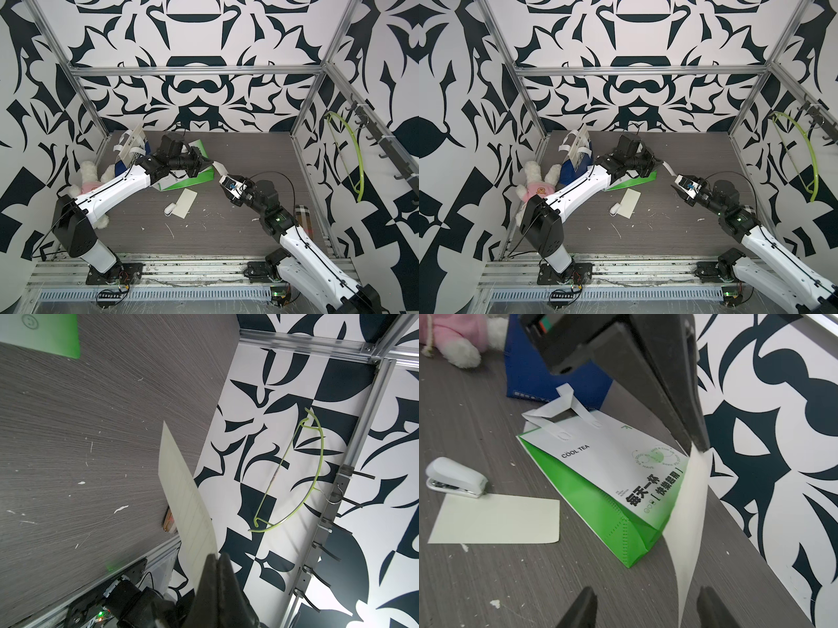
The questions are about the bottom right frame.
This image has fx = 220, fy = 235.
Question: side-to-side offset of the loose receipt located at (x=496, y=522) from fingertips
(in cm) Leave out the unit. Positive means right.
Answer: -21.1

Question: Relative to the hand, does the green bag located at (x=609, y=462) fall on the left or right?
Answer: left

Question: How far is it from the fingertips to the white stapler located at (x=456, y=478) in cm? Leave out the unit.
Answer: 30.5

